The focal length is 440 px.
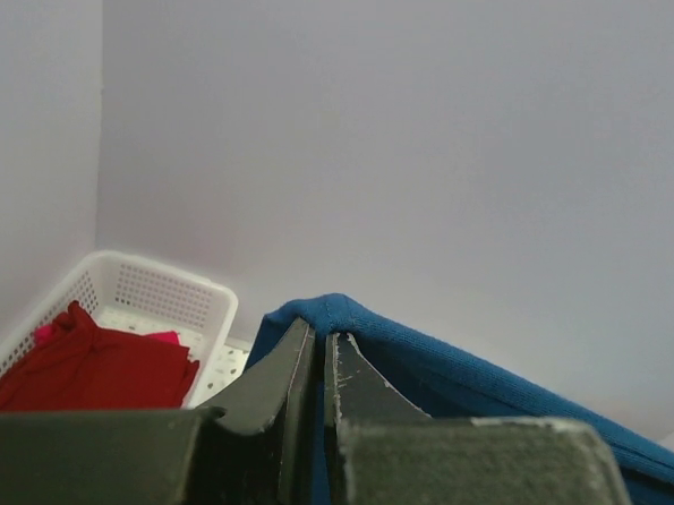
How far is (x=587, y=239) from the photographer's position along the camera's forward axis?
0.66m

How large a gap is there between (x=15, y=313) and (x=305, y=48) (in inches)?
20.49

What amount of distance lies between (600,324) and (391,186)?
45.7 centimetres

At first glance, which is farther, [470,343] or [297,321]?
[470,343]

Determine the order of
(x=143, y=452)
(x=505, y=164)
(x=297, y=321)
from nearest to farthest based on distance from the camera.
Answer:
(x=143, y=452)
(x=297, y=321)
(x=505, y=164)

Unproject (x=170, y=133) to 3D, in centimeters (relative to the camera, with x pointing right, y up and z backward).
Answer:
(-23.7, 17.0, -63.0)

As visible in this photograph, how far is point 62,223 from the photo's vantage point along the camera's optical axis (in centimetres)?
63.7

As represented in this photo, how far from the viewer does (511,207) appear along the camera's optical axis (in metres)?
0.64

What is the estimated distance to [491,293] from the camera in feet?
2.43

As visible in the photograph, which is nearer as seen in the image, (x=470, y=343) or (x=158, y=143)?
(x=158, y=143)

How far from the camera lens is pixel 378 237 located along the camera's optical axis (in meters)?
0.70

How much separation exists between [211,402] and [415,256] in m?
0.65

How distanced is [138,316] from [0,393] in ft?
0.84

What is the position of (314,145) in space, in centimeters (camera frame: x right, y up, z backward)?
(-3.1, 15.0, -61.9)

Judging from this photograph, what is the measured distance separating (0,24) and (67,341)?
41.8 centimetres

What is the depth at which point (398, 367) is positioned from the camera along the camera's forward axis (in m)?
0.14

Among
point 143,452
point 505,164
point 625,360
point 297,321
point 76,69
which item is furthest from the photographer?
point 625,360

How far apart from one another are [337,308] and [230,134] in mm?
538

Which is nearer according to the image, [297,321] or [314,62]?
[297,321]

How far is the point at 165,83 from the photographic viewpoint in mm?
589

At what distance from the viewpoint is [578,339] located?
781 mm

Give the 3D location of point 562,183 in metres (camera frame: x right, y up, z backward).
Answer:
(0.318, 0.097, -0.612)

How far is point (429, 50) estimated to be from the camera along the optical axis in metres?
0.53
